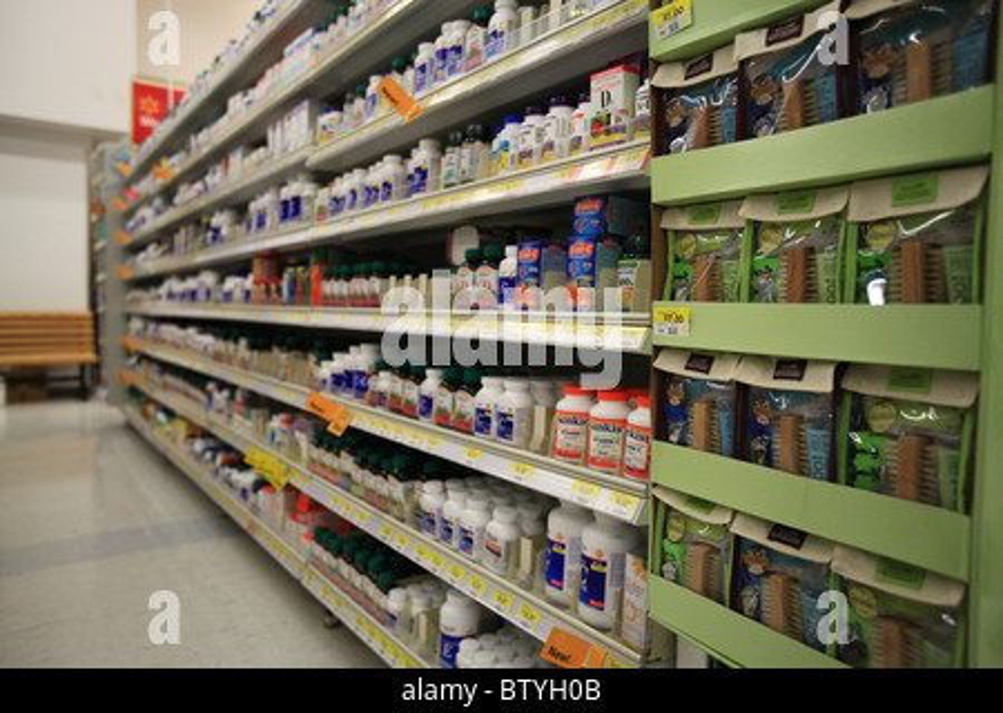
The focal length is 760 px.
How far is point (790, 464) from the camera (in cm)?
87.8
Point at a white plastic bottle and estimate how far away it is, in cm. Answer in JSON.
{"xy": [605, 569], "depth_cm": 111.5}
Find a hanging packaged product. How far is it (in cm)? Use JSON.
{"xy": [910, 433], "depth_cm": 79.1}
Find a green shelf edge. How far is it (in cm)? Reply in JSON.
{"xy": [834, 152], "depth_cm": 80.7}
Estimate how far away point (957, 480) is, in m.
0.747
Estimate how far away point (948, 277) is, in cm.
75.2
